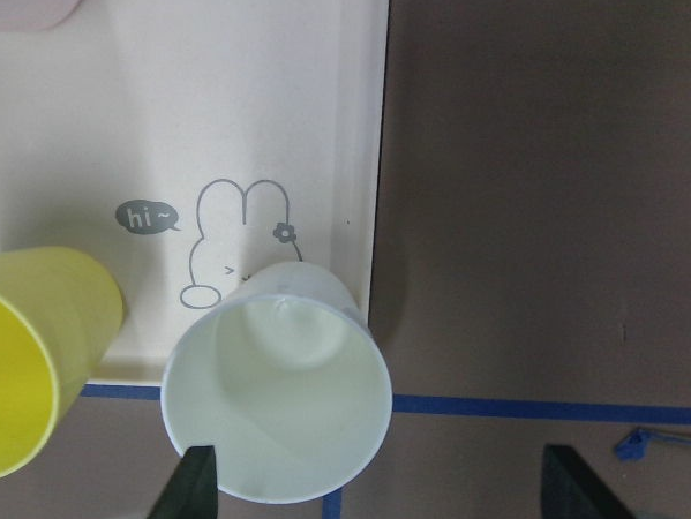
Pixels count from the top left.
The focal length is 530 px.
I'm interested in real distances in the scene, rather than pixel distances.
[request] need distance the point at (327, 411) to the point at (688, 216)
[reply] 18.9 centimetres.
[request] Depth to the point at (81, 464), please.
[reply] 27.8 centimetres.
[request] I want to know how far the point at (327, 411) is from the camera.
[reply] 22.2 centimetres.
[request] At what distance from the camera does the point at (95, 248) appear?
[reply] 24.6 centimetres.
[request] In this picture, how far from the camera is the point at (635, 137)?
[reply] 24.0 centimetres.
